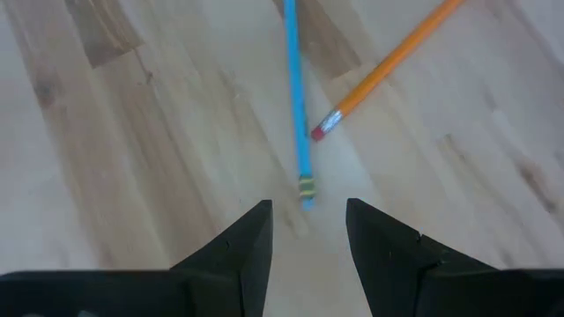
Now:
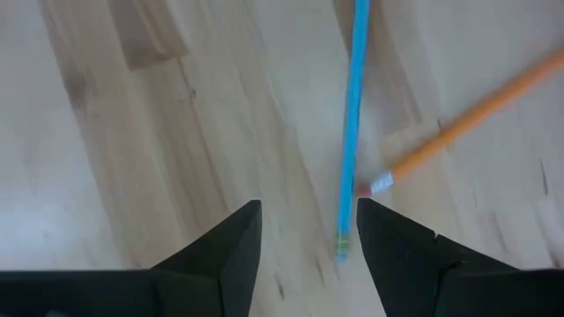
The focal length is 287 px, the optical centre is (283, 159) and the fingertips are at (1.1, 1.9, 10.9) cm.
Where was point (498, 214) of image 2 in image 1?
[453, 135]
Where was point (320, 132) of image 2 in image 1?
[267, 88]
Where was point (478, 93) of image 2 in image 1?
[406, 31]
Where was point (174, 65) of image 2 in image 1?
[132, 56]
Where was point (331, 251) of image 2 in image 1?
[297, 199]
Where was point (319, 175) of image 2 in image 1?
[272, 126]
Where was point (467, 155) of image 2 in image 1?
[409, 85]
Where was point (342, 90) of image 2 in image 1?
[281, 49]
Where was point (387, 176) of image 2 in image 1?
[336, 115]
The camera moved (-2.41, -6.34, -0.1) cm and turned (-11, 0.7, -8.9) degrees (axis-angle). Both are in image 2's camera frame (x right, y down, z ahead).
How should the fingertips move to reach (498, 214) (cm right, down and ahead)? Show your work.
In image 1: (453, 135)
Lens distortion: small
Corrected for the turn = (453, 135) rotated by (11, -0.7, 8.9) degrees = (459, 106)
Parallax in y = 106 - 214 = -108 px
Pixels from centre = 106 - 159 = -53 px
Depth = (focal length * move down - pixels from centre * move ahead) / parallax = (287 * (-6.34) - (-53) * (-0.1)) / (-108) = (-1819.58 - 5.3) / (-108) = -1824.88 / (-108) = 16.9 cm
Right of the camera: about 12.8 cm
Down from the camera: about 3.3 cm
From the fingertips = (right, down, depth) - fingertips = (12.8, 3.3, 16.9) - (1.1, 1.9, 10.9) = (11.7, 1.4, 6.0) cm
Between the fingers? no
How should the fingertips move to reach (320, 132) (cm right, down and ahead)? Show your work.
In image 1: (267, 88)
Lens distortion: small
Corrected for the turn = (267, 88) rotated by (11, -0.7, 8.9) degrees = (279, 24)
Parallax in y = 24 - 132 = -108 px
Pixels from centre = 24 - 159 = -135 px
Depth = (focal length * move down - pixels from centre * move ahead) / parallax = (287 * (-6.34) - (-135) * (-0.1)) / (-108) = (-1819.58 - 13.5) / (-108) = -1833.08 / (-108) = 17.0 cm
Right of the camera = (x - centre x) * depth / focal length = (320 - 283) * 17.0 / 287 = 2.2 cm
Down from the camera = (y - centre y) * depth / focal length = (132 - 159) * 17.0 / 287 = -1.6 cm
From the fingertips = (right, down, depth) - fingertips = (2.2, -1.6, 17.0) - (1.1, 1.9, 10.9) = (1.1, -3.5, 6.1) cm
Between the fingers? no
